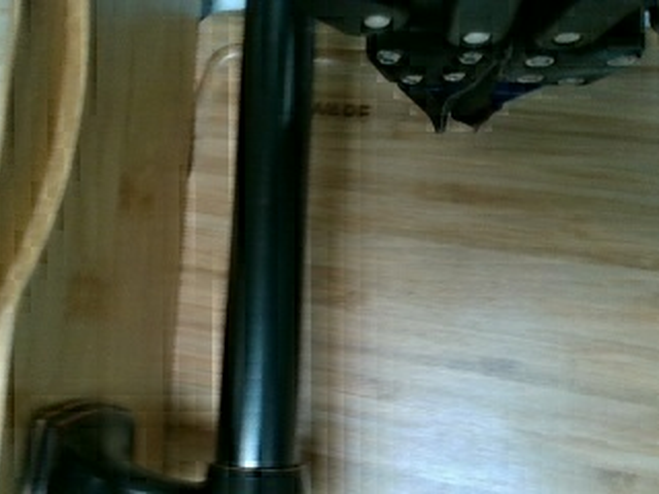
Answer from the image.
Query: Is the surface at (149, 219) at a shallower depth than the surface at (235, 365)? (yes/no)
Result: No.
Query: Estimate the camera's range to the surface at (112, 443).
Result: Around 0.179 m.
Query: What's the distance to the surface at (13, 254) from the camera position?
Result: Around 0.155 m.
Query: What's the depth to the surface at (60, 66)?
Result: Around 0.173 m.
